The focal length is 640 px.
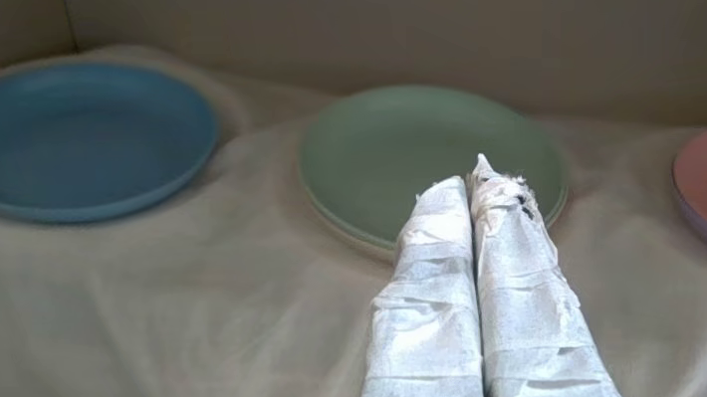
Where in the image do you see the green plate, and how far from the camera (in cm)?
(414, 151), 50.4 cm

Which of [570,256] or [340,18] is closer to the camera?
[570,256]

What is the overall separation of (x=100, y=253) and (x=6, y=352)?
0.324 ft

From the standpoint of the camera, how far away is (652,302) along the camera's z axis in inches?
15.37

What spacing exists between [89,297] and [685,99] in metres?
0.545

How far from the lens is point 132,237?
0.437 m

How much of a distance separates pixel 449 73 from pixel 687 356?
0.360 metres

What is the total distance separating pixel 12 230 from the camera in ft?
1.418

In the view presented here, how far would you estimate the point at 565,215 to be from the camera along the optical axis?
0.438m

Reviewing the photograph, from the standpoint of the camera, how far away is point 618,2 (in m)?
0.565

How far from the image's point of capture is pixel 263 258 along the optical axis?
0.424m

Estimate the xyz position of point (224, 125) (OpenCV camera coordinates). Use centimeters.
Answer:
(-10.5, -6.0, 54.7)

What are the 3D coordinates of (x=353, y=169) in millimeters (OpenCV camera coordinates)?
(1, -21, 475)

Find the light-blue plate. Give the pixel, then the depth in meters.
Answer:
[75,138], 0.519 meters

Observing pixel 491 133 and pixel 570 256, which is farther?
pixel 491 133

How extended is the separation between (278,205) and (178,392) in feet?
0.460

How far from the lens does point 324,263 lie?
0.413 metres

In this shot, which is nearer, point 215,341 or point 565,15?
point 215,341

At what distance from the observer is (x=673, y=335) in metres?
0.378
